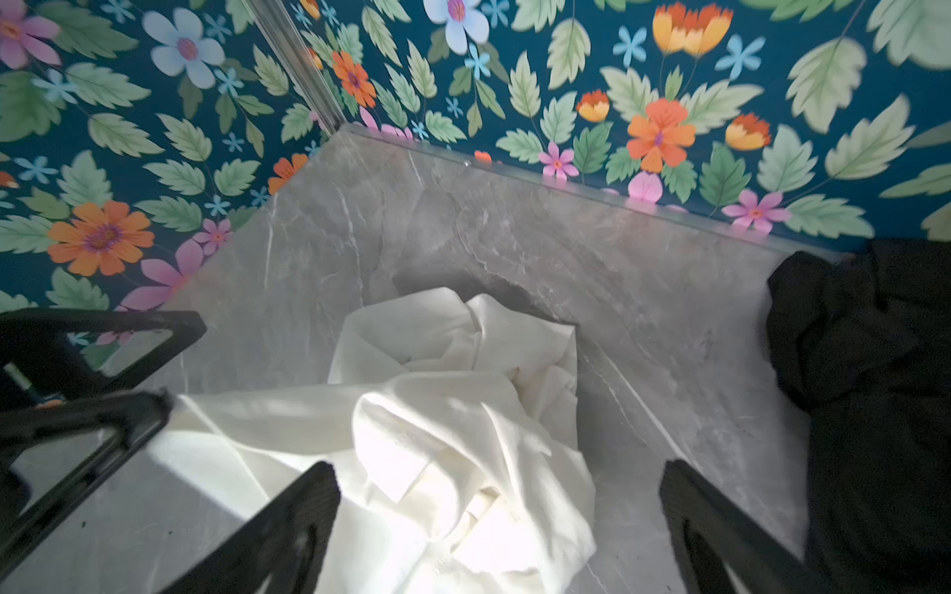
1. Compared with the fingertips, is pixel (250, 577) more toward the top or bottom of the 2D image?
Bottom.
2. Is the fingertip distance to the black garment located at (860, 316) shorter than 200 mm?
No.
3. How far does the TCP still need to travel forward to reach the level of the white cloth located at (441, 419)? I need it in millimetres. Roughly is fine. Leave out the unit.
71
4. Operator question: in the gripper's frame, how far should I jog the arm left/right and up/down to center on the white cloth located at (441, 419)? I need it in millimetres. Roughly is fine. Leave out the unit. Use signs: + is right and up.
[-29, -55]
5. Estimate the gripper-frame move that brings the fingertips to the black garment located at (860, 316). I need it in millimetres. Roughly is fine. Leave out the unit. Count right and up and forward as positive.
[299, -56, 168]
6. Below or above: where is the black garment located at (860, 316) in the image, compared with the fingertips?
Above.
